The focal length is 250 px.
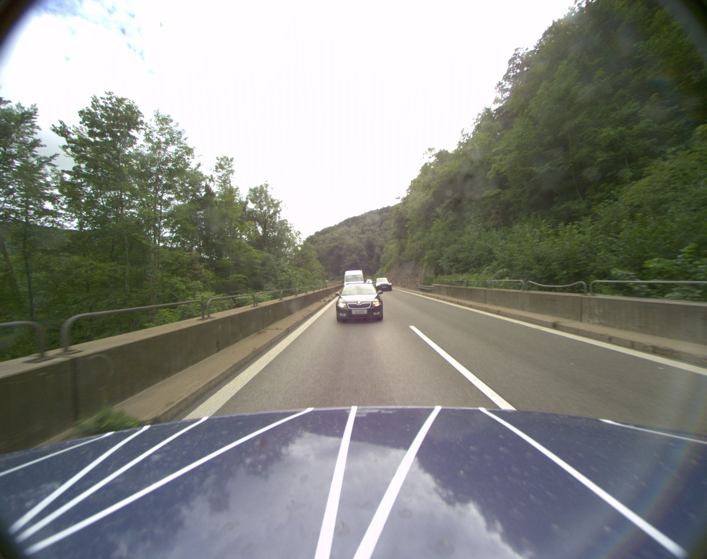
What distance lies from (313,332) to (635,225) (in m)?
13.6

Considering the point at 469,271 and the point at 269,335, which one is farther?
the point at 469,271

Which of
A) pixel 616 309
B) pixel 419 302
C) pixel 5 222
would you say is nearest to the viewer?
pixel 616 309

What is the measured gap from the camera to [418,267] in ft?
98.8

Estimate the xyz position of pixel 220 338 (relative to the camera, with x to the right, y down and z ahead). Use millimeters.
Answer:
(-2820, 1179, 5213)

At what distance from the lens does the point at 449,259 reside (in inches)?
896

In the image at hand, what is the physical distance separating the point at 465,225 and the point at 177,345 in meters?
25.9

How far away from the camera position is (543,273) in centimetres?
1217

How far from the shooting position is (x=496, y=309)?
1071cm

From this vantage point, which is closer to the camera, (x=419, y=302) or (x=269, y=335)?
(x=269, y=335)

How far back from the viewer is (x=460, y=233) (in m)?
25.5

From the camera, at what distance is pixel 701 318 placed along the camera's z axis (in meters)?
4.30

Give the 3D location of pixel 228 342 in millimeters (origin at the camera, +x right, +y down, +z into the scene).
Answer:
(-2819, 1336, 5561)

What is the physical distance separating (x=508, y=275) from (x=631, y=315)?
1079 centimetres

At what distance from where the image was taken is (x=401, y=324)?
29.1 ft

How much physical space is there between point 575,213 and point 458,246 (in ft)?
28.8

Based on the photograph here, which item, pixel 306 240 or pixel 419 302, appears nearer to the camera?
pixel 419 302

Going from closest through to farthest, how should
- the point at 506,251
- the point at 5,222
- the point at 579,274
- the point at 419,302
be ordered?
the point at 579,274 < the point at 419,302 < the point at 506,251 < the point at 5,222

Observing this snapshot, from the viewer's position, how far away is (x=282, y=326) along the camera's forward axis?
875 cm

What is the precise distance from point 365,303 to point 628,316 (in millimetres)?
7320

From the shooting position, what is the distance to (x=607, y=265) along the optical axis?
1038cm

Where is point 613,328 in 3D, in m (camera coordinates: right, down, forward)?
(6.07, 1.09, 5.84)

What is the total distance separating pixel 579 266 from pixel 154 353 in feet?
46.5
